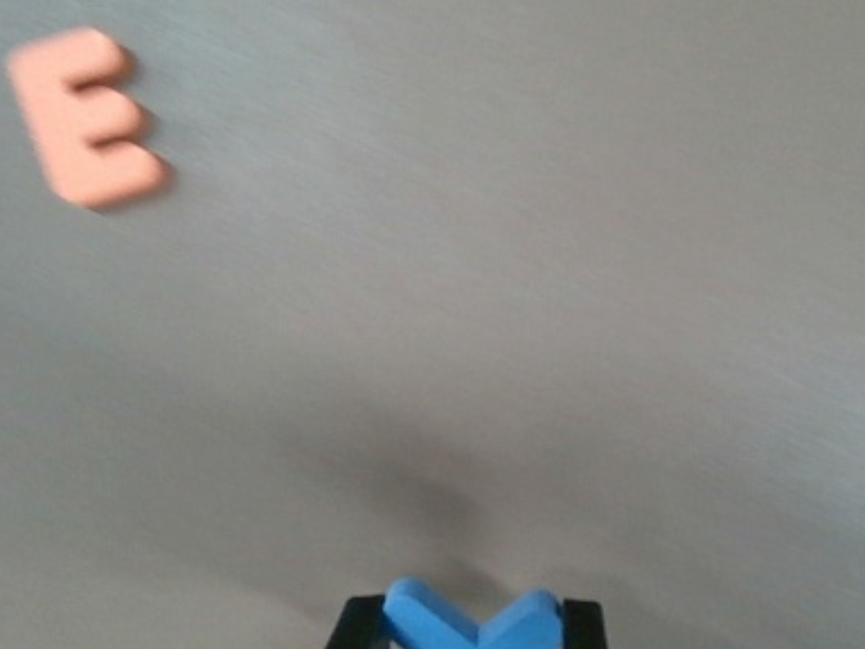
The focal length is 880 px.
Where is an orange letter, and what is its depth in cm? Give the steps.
Location: (86, 127)
Edges: (57, 35), (117, 200)
Apparent size = sqrt((117 - 57)^2 + (200 - 35)^2) = 176 px
Physical size ≈ 3.4 cm
Depth = focal length * physical size / apparent size = 880 * 3.4 / 176 = 17.0 cm
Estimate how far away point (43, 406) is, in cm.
18.1
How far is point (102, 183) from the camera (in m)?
0.171
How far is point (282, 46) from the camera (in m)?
0.178
